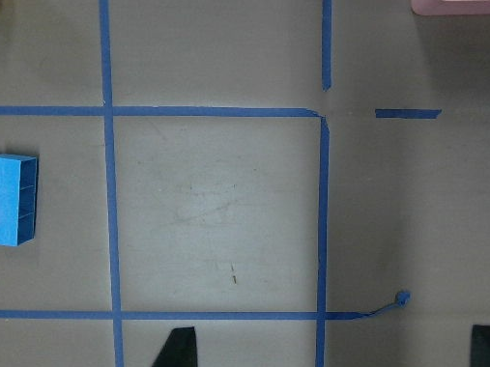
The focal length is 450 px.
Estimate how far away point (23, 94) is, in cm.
49.3
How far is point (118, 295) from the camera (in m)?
0.526
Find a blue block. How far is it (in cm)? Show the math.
Location: (12, 171)
Opposite edges: (13, 155), (13, 245)
Size in pixels = 245 - 155 = 90 px
Physical size ≈ 9.8 cm
Distance = focal length * physical size / size in pixels = 450 * 9.8 / 90 = 49.0 cm
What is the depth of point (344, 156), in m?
0.507
